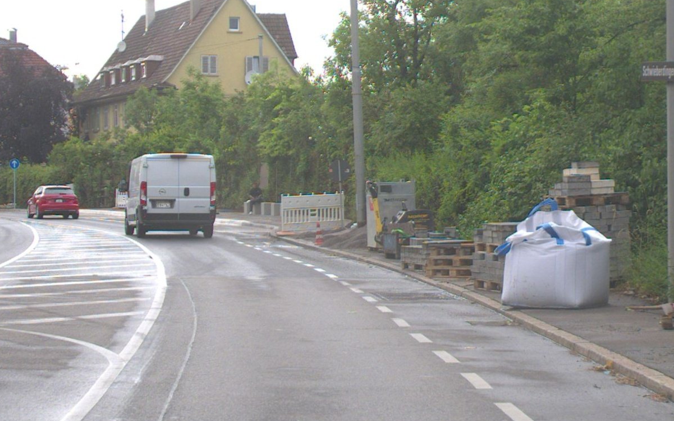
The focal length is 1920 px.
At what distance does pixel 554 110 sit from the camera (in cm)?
3039

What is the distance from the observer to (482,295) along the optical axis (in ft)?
79.4

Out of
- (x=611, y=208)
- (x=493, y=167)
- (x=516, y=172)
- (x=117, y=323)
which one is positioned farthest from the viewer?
(x=493, y=167)

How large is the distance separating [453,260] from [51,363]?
45.6 feet

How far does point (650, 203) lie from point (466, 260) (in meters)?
4.26

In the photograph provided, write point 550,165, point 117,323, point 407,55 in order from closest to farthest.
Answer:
point 117,323 → point 550,165 → point 407,55

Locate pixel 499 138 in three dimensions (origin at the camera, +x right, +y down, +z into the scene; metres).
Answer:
(3.08, -1.37, 36.58)

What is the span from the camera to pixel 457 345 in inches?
697

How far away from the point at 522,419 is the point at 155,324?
27.3 ft

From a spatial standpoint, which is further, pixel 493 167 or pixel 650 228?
pixel 493 167

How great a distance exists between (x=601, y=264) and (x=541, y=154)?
1112 cm

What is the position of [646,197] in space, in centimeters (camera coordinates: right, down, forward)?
(405, -18, 2511)

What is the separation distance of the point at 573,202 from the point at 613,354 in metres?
8.67

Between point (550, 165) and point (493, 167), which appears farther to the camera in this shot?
point (493, 167)

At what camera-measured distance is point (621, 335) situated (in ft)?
58.3

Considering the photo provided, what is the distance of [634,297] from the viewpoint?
23.1 metres

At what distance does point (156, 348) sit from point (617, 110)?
1237 centimetres

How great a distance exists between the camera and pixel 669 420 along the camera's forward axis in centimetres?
1216

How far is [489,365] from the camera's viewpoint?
1574 cm

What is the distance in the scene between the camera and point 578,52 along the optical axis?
28.7 meters

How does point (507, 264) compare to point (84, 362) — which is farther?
point (507, 264)

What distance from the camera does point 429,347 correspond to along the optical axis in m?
17.5

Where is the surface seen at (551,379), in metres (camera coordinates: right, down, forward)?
(1.63, 1.27, 14.58)
